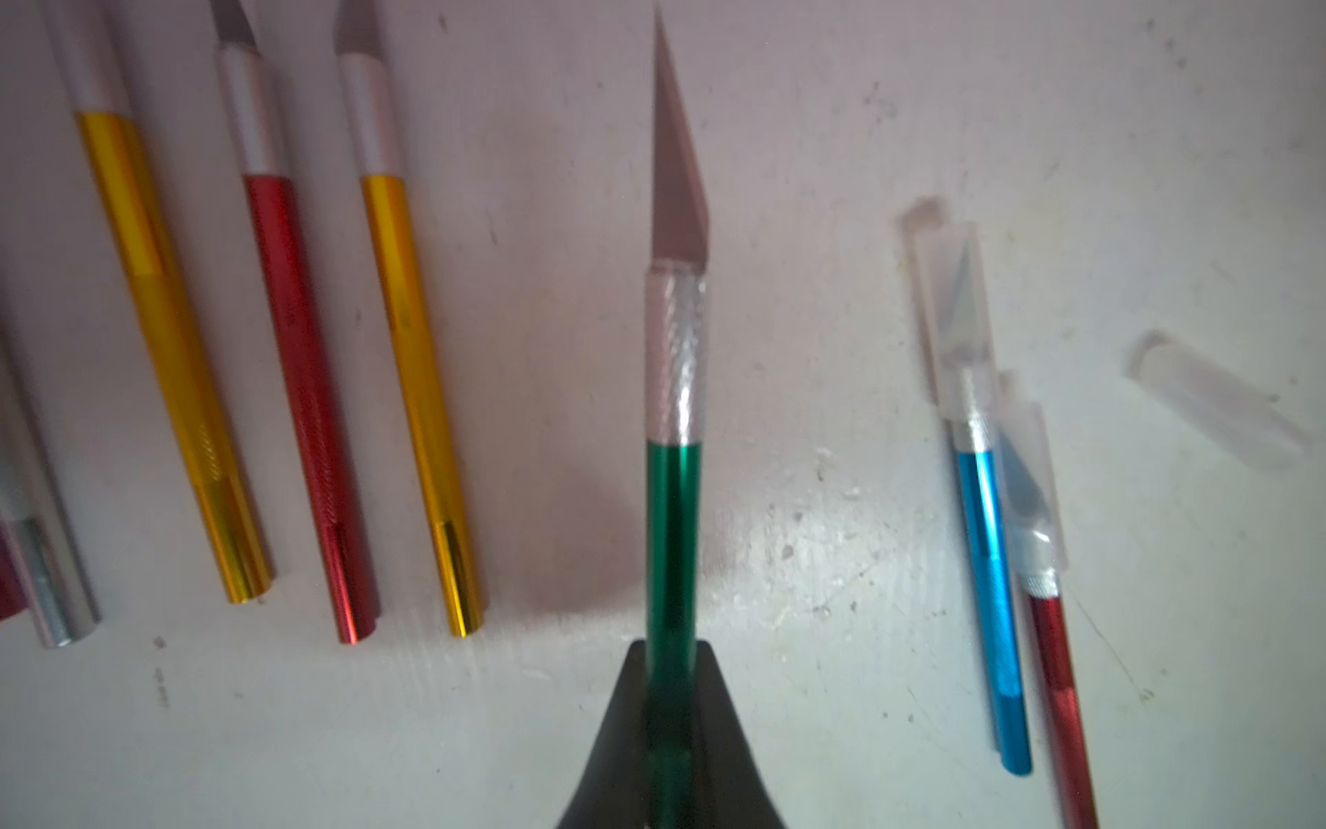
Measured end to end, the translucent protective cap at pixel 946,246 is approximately 41 mm.
